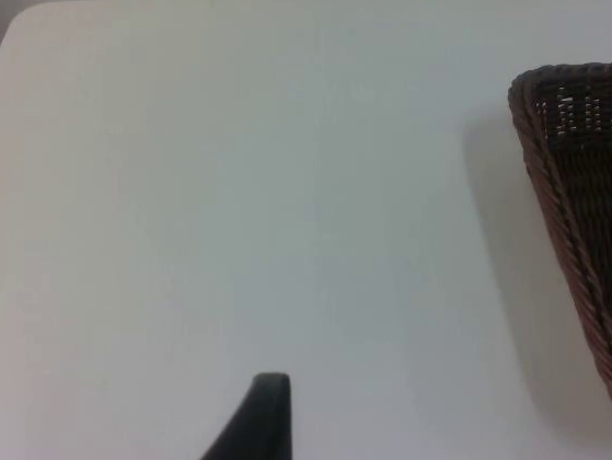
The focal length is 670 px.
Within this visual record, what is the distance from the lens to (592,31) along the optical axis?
67.3 cm

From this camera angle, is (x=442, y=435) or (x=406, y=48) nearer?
(x=442, y=435)

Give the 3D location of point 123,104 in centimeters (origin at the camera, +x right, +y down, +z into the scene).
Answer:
(-16.9, -11.6, 62.6)

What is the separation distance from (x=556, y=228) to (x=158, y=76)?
1.327 ft

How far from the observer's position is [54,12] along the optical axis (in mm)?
734

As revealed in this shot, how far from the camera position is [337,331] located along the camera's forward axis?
45.8cm

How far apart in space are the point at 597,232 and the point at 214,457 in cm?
44.4

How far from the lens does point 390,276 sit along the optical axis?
0.49 m

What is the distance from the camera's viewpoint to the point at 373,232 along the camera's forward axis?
1.686ft

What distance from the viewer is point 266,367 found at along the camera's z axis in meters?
0.44

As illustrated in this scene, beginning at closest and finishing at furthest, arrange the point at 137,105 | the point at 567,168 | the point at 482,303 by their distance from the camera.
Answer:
the point at 482,303, the point at 567,168, the point at 137,105

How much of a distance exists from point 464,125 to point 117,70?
0.34 m

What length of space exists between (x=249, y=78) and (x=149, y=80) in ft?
0.31

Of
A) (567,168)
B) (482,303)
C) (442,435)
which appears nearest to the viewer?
(442,435)

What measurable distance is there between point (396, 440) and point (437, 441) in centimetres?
2.4

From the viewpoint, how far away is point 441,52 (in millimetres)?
661

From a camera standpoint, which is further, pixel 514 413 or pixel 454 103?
pixel 454 103

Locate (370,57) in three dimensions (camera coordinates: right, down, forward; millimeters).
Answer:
(63, -169, 660)

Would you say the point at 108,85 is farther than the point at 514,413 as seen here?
Yes

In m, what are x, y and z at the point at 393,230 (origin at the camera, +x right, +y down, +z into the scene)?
(0.067, 0.000, 0.515)

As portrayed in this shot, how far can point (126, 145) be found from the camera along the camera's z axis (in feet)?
1.94

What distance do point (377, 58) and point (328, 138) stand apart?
0.12 meters

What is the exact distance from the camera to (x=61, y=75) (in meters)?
0.66
